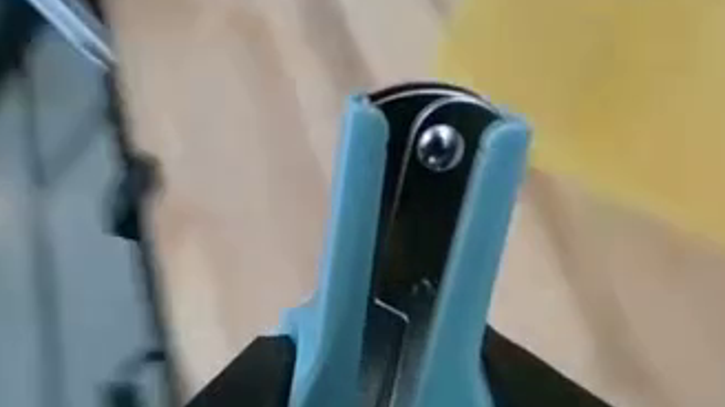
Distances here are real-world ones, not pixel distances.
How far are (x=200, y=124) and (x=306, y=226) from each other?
11.8cm

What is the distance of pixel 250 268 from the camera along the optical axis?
371mm

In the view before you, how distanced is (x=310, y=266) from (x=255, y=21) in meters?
0.153

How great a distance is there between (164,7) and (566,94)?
1.009 feet

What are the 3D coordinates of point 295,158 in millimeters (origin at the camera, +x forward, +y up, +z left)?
(364, 23, 35)

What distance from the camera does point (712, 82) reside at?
0.784ft

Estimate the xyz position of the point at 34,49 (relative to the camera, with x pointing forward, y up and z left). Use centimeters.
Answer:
(62.0, 13.7, 29.2)

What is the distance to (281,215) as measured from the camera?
1.189 ft

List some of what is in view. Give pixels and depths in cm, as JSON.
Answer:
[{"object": "light blue staple remover", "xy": [405, 308], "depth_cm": 8.9}]

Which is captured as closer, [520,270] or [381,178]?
[381,178]

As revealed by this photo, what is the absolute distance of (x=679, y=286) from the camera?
0.233 metres

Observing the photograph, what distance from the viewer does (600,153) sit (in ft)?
0.850

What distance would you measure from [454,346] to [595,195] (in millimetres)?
186

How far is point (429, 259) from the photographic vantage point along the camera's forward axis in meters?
0.087

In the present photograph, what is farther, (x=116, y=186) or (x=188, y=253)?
(x=116, y=186)

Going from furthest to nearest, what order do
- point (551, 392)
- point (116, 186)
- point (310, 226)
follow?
point (116, 186) > point (310, 226) > point (551, 392)

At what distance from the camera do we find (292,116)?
0.371m

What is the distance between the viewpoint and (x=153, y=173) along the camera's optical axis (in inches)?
17.80
